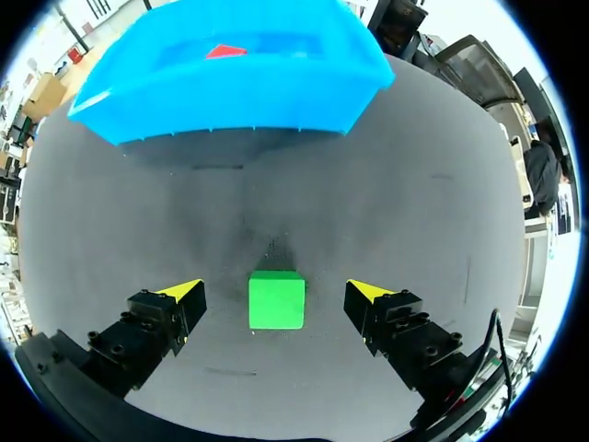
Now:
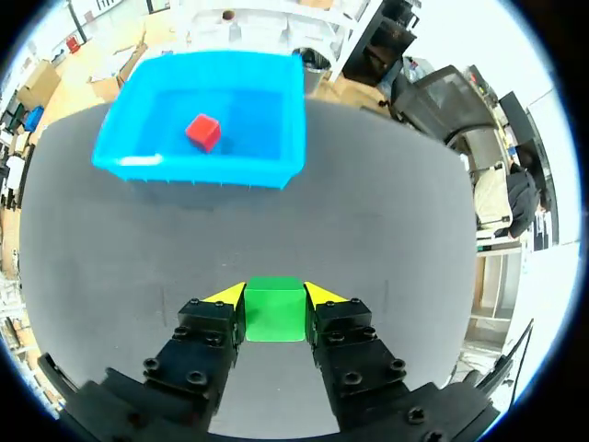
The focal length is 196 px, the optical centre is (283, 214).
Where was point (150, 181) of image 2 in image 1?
[149, 139]
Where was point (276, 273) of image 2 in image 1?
[348, 262]
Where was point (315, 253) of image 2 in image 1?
[397, 227]
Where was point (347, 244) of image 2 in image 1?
[430, 213]
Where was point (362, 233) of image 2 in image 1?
[442, 199]
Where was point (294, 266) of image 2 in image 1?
[372, 248]
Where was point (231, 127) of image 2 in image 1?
hidden
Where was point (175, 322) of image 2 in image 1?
[188, 346]
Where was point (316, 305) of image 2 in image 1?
on the gripper
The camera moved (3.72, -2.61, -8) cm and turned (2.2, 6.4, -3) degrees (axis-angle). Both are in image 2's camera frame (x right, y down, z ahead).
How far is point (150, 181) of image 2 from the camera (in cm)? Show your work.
In image 1: (149, 139)
Lens distortion: too large to triangulate
Depth by eye ≈ 20.1 cm
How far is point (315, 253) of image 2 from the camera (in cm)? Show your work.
In image 1: (397, 227)
Lens distortion: too large to triangulate
Depth by eye ≈ 22.6 cm
